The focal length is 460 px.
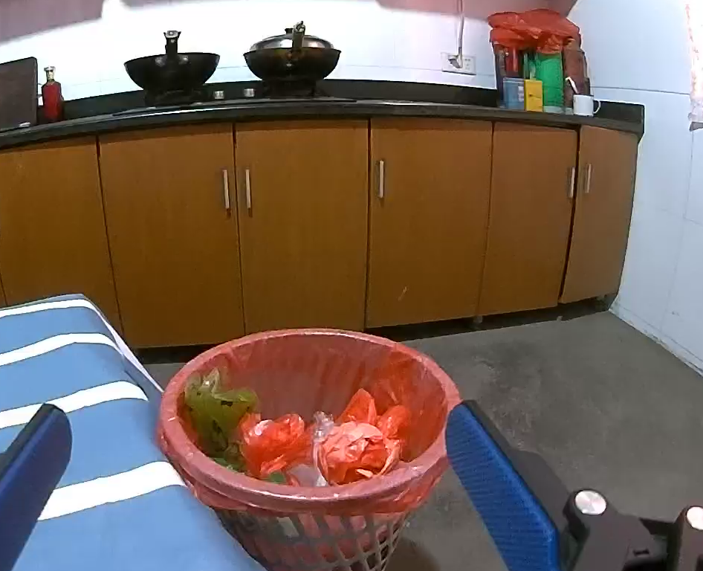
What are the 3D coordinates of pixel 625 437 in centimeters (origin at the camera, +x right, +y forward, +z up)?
(77.6, 104.8, -40.4)

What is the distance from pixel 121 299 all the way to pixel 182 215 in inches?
12.63

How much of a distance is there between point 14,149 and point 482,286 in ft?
5.023

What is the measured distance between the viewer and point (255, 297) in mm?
1338

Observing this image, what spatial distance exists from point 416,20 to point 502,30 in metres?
0.379

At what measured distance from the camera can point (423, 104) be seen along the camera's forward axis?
124.5 cm

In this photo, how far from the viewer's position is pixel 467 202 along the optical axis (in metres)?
1.396

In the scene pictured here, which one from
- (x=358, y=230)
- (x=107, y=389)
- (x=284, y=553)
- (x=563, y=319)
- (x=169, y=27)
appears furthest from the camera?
(x=563, y=319)

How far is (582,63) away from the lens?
1.616 meters

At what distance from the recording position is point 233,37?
60.34 inches

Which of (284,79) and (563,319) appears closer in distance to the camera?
(284,79)

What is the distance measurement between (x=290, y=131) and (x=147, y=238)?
502mm

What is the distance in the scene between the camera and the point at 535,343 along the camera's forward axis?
152.8 centimetres

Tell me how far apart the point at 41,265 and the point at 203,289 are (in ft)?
1.657

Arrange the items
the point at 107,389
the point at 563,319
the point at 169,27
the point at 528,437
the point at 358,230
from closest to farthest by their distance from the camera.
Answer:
the point at 107,389
the point at 528,437
the point at 358,230
the point at 169,27
the point at 563,319

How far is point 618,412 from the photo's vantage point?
3.782 ft

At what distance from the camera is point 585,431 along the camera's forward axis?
3.568 feet

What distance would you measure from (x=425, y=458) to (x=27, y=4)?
204.0 centimetres

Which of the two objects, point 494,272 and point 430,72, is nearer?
point 494,272

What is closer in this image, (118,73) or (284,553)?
(284,553)

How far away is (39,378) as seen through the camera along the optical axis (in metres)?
0.395

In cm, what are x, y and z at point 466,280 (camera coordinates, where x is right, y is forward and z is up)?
(38.7, 150.2, 1.6)

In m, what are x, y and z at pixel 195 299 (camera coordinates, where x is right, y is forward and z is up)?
(-0.456, 1.291, -0.043)
